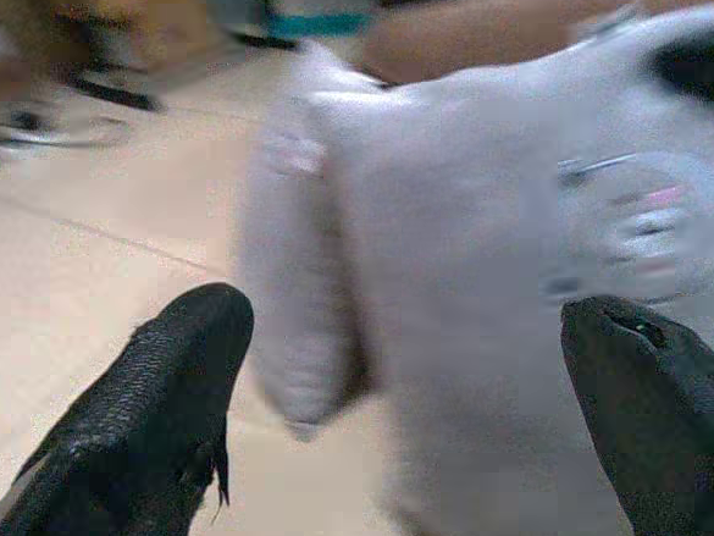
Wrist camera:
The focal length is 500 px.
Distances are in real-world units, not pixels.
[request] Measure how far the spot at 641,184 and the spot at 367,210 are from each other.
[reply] 6.7 in.
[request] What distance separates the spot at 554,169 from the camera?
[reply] 11.5 in.
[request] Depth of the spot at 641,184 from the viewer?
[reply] 11.0 in.
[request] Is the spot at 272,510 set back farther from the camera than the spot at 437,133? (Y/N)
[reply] Y.
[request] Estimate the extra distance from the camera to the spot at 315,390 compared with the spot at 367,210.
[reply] 8.8 in.
